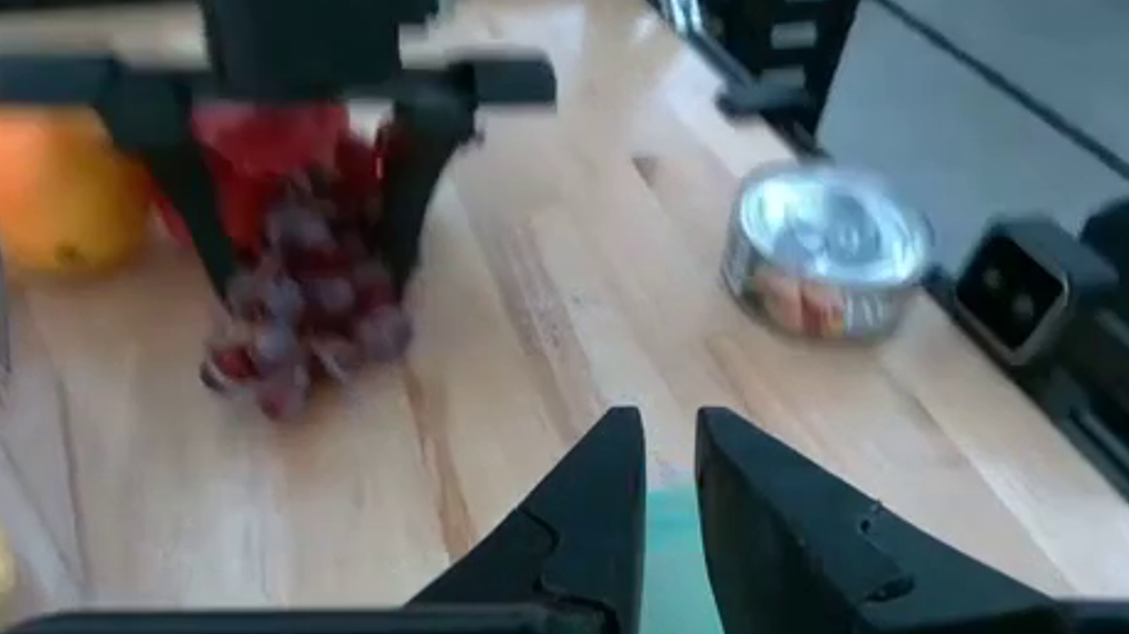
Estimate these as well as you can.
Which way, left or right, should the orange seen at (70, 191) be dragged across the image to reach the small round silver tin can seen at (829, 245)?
right

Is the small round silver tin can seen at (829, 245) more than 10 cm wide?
no

